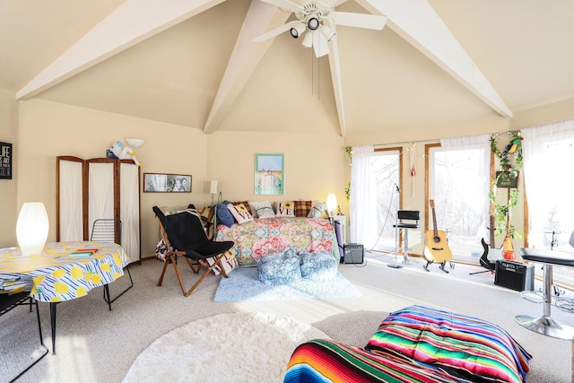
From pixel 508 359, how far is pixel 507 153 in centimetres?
377

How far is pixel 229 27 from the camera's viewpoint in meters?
3.31

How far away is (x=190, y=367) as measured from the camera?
169cm

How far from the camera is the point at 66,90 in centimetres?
343

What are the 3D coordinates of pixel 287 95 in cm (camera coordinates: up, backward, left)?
(173, -459, -1)

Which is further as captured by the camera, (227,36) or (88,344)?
(227,36)

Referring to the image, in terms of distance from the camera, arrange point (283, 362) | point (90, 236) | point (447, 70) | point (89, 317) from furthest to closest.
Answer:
1. point (90, 236)
2. point (447, 70)
3. point (89, 317)
4. point (283, 362)

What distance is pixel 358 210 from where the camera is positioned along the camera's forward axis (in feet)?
17.1

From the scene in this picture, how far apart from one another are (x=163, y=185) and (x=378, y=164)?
165 inches

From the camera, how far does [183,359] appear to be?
69.9 inches

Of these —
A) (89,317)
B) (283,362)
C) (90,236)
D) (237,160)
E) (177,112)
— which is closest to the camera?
(283,362)

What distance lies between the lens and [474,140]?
4.16 m

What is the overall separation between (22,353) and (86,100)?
128 inches

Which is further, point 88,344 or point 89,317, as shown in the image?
point 89,317

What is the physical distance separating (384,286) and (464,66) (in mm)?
2951

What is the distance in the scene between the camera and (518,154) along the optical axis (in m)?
3.78

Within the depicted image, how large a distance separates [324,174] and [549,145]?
11.3 feet

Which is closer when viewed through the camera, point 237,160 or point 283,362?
point 283,362

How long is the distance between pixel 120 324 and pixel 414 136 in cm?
509

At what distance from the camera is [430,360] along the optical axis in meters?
1.22

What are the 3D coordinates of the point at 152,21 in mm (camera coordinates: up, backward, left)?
(1680, -2506, 1322)

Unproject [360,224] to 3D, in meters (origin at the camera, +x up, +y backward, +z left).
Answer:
(-0.68, -5.19, -1.51)

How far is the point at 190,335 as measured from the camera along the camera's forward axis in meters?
2.06
